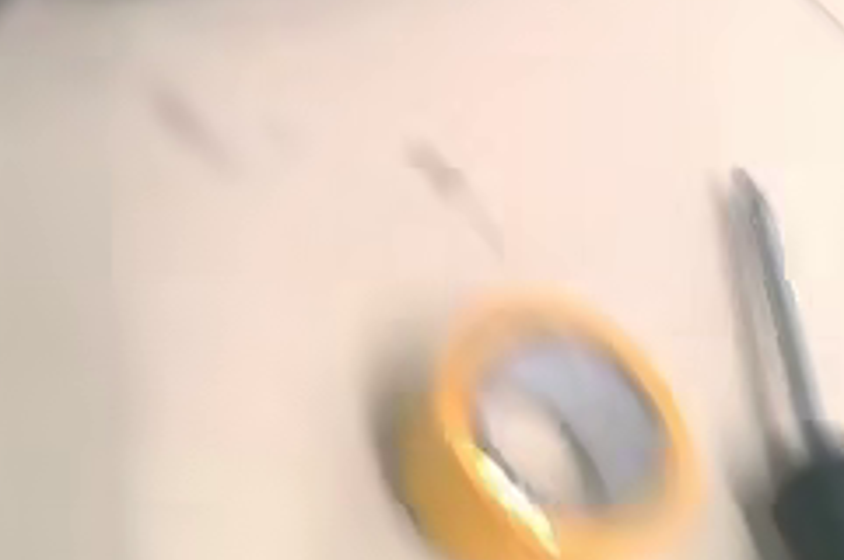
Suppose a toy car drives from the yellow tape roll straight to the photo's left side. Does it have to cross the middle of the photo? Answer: Yes.
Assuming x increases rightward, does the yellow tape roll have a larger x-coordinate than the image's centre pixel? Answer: Yes.
